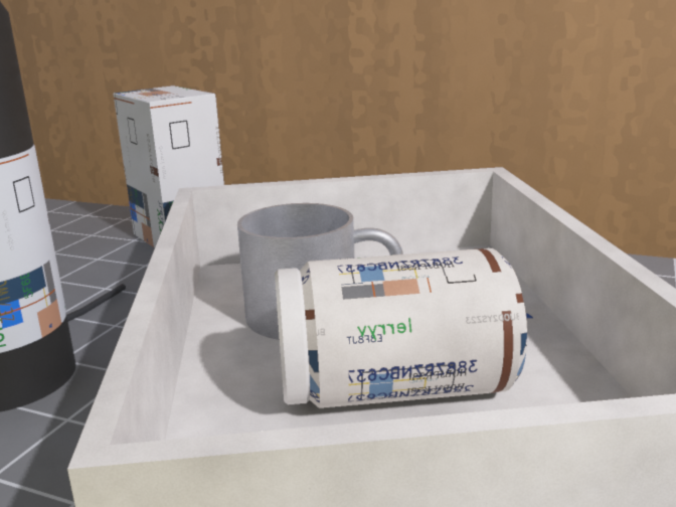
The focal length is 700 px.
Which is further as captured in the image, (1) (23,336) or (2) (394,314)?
(1) (23,336)

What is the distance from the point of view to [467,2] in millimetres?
835

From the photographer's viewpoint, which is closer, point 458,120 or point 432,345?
point 432,345

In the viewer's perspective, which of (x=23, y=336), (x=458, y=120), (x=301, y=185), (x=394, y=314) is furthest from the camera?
(x=458, y=120)

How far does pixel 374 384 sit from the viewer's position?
0.383 meters

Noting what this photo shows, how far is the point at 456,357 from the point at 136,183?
43.6 cm

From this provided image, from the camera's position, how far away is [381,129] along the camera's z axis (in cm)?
93.0

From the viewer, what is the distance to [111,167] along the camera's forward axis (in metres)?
1.128

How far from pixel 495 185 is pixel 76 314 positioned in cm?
37.9

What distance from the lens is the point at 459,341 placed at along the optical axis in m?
0.378

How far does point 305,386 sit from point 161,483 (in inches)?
5.14

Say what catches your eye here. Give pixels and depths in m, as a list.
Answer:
- jar [399, 328]: 0.375 m
- box [166, 150]: 0.641 m

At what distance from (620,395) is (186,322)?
30.0cm

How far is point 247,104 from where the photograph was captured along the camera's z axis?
99.3 centimetres

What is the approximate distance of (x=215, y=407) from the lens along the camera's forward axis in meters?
0.421

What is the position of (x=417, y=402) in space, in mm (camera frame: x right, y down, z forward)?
(48, 90, 419)

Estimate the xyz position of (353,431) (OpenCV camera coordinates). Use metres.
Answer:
(0.006, 0.069, 0.272)

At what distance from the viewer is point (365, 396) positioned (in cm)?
39.1
